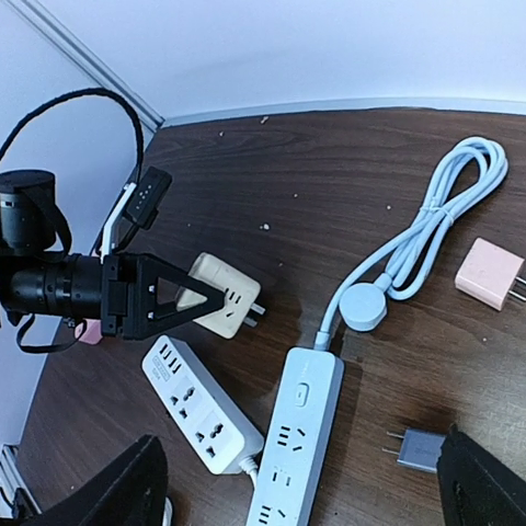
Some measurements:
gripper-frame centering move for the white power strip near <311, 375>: Right by 1 centimetre / down by 11 centimetres.
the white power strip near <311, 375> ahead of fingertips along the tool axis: 16 centimetres.
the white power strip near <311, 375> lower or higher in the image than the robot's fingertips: Higher.
